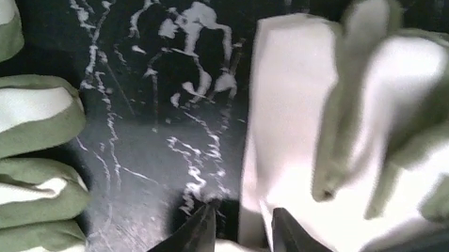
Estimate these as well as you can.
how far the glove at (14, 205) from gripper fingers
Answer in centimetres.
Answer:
About 10.0 cm straight-line.
